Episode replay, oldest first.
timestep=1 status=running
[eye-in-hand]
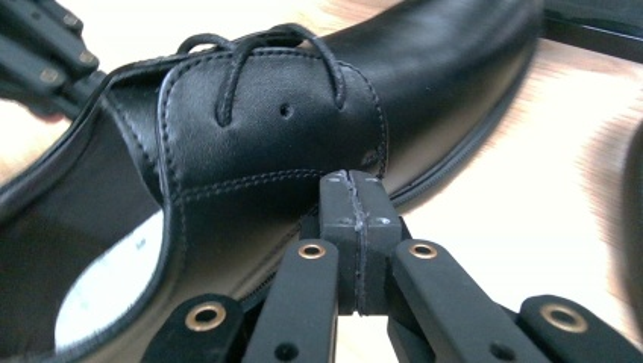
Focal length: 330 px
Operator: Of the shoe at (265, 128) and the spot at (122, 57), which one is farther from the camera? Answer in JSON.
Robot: {"value": "spot at (122, 57)"}
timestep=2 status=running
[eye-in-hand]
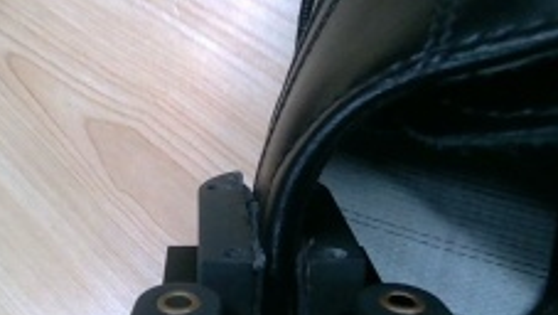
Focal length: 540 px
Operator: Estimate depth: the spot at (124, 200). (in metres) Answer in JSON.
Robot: {"value_m": 0.201}
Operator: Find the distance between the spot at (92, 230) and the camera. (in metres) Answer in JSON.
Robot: {"value_m": 0.204}
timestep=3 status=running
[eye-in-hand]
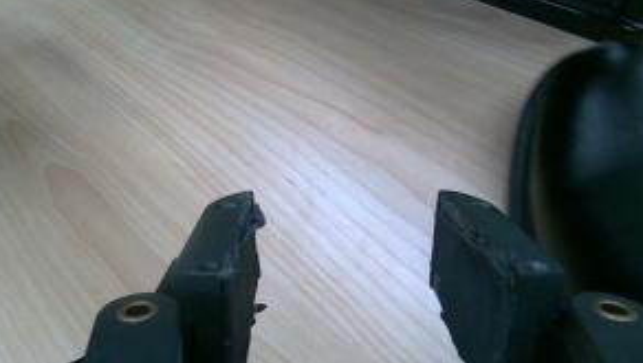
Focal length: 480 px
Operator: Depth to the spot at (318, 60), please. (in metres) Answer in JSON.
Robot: {"value_m": 0.276}
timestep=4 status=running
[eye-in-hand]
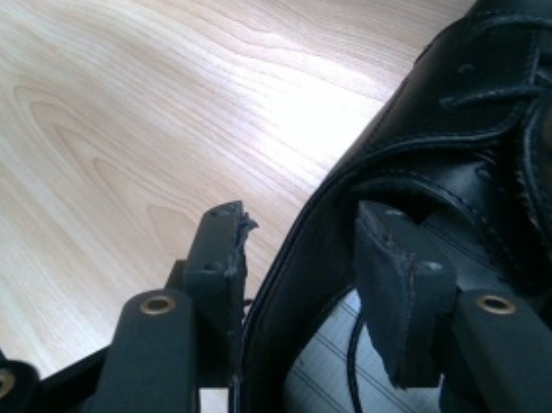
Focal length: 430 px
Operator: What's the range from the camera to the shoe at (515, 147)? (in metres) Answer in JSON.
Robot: {"value_m": 0.080}
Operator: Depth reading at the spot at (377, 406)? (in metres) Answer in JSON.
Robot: {"value_m": 0.178}
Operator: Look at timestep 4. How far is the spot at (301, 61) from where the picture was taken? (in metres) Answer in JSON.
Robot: {"value_m": 0.248}
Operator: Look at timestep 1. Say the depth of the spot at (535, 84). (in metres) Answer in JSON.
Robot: {"value_m": 0.179}
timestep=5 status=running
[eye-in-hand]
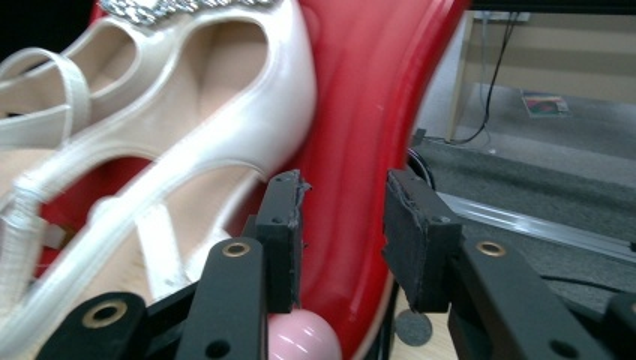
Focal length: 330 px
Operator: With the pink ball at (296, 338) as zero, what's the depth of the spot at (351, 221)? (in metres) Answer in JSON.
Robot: {"value_m": 0.043}
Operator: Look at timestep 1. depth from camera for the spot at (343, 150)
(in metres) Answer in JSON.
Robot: {"value_m": 0.106}
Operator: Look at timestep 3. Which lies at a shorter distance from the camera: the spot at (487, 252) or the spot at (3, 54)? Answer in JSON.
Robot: {"value": "spot at (487, 252)"}
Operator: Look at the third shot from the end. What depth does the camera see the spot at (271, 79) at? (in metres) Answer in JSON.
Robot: {"value_m": 0.275}
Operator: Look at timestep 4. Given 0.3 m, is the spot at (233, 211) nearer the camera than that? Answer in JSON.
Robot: {"value": true}
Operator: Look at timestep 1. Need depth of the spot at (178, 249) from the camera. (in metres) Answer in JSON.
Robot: {"value_m": 0.080}
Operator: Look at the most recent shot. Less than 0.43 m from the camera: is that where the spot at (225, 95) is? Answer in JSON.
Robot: {"value": true}
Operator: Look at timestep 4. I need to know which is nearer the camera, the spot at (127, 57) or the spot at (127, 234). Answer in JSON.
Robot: {"value": "spot at (127, 234)"}
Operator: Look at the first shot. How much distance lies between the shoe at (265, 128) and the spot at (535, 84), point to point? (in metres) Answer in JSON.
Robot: {"value_m": 0.165}
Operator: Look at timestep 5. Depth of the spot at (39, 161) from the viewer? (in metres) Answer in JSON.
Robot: {"value_m": 0.171}
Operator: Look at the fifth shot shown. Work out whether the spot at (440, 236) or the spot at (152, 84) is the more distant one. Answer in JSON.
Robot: {"value": "spot at (152, 84)"}
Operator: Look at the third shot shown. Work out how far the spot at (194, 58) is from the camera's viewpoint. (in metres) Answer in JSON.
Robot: {"value_m": 0.300}
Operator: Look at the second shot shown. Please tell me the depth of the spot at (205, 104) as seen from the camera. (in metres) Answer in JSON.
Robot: {"value_m": 0.198}
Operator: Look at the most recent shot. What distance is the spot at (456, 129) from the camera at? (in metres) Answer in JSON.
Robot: {"value_m": 1.649}
